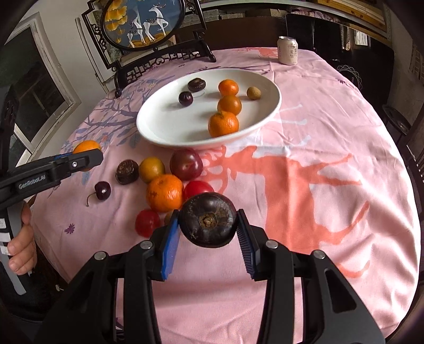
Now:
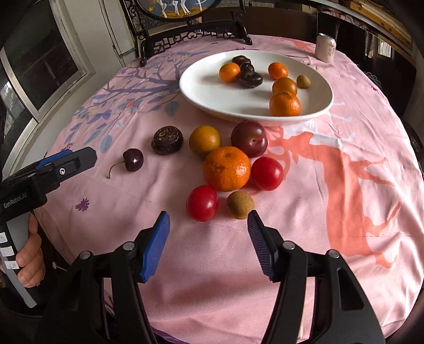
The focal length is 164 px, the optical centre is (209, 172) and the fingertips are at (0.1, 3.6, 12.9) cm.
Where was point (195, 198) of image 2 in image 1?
[139, 220]
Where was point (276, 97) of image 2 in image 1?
[211, 119]
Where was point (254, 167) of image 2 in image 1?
[185, 189]
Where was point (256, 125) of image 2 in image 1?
[189, 151]
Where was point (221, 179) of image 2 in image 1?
[155, 203]
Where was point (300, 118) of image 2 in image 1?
[238, 134]
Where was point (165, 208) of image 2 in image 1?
[124, 228]
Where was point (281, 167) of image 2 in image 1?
[210, 187]
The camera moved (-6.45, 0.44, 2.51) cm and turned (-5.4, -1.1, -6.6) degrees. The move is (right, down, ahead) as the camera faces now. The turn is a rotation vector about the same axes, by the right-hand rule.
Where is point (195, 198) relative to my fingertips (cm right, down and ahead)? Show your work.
In image 1: (139, 220)
Lens distortion: too large to triangulate
Depth ≈ 13.8 cm
Right of the camera = (x − centre x) × depth ÷ focal length = (195 − 209) × 13.8 ÷ 164 = -1.2 cm
Down from the camera = (y − centre y) × depth ÷ focal length = (198 − 172) × 13.8 ÷ 164 = 2.2 cm
Offset = (right, down, depth) − fingertips = (-1.2, 2.2, 13.8) − (0.1, 3.6, 12.9) = (-1.3, -1.4, 0.9) cm
Between the fingers? maybe
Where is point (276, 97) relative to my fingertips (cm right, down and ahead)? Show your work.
In image 1: (211, 119)
Lens distortion: too large to triangulate
Depth ≈ 16.7 cm
Right of the camera ≈ 7.9 cm
Down from the camera ≈ -8.9 cm
Offset = (right, down, depth) − fingertips = (7.9, -8.9, 16.7) − (0.1, 3.6, 12.9) = (7.8, -12.5, 3.8) cm
Between the fingers? no
